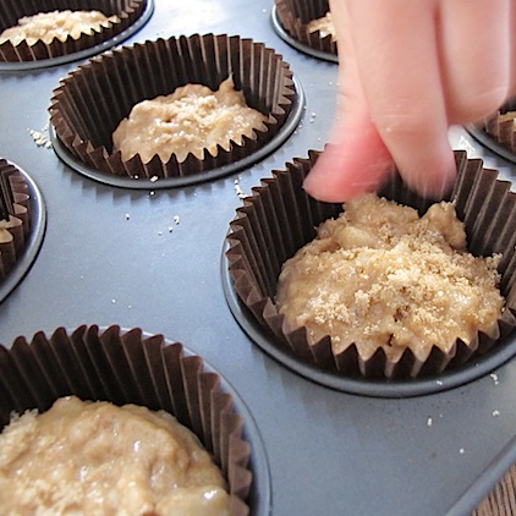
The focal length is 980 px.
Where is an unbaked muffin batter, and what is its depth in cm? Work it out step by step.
Location: (391, 280)
Opposite edges: (281, 278), (497, 285)
Apparent size = sqrt((497 - 281)**2 + (285 - 278)**2) = 216 px
Actual size ~ 4.7 cm
Depth = focal length * actual size / apparent size = 980 * 4.7 / 216 = 21.3 cm
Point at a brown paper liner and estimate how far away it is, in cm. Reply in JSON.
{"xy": [300, 220], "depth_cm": 23.2}
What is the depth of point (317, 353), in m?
0.196
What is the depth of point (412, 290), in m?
0.210
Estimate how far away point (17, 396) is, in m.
0.195
